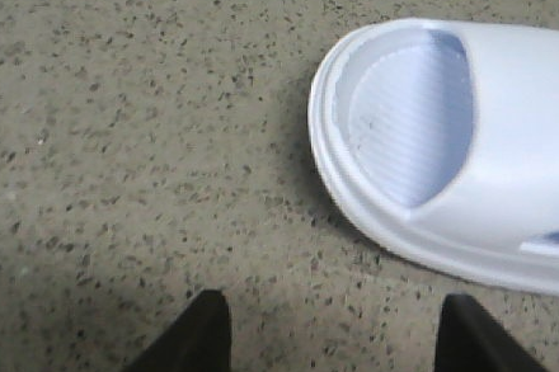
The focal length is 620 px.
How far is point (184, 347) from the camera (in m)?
0.088
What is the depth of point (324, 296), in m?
0.199
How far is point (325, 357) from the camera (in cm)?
19.0
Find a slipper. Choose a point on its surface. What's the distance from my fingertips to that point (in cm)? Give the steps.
Where the fingertips would meet: pixel (337, 336), depth: about 11.6 cm
Slipper: pixel (532, 159), depth: about 19.1 cm
Ahead = object depth - fingertip depth = 19.1 - 11.6 = 7.5 cm
Right of the fingertips: about 5.9 cm
Down from the fingertips: about -3.3 cm
Straight-line distance = sqrt(ahead^2 + right^2 + down^2) = sqrt(7.5^2 + 5.9^2 + (-3.3)^2) = 10.1 cm
